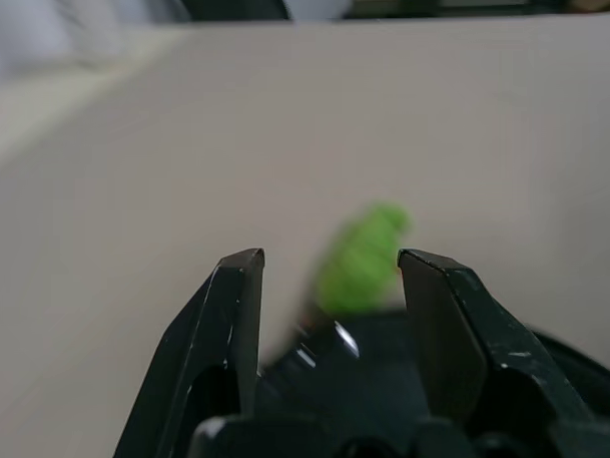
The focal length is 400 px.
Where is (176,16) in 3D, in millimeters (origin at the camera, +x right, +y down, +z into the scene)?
(-287, -477, 870)

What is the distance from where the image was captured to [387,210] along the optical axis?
21.0 centimetres

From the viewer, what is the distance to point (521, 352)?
2.46 inches

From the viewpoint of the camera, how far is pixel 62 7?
50.7 cm

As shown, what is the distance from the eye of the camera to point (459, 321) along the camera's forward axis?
69mm

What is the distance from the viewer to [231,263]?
83 millimetres

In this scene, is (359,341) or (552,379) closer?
(552,379)

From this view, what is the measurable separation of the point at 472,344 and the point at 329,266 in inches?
5.16

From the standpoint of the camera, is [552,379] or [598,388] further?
[598,388]

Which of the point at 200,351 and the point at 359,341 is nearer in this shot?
the point at 200,351

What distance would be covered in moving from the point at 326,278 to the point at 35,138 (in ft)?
1.166

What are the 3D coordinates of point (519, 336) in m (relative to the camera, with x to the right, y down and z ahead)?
(0.035, 0.018, 0.065)

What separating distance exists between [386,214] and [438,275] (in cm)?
13.1

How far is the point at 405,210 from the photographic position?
0.789 ft

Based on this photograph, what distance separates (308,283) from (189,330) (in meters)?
0.144

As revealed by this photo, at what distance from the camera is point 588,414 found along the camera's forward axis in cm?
5.9

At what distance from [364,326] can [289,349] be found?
0.034 meters

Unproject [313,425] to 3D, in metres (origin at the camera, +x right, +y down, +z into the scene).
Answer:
(0.001, 0.027, 0.054)

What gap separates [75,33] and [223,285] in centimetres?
61.7

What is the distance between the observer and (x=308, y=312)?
0.647 feet

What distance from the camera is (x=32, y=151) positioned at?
1.192ft
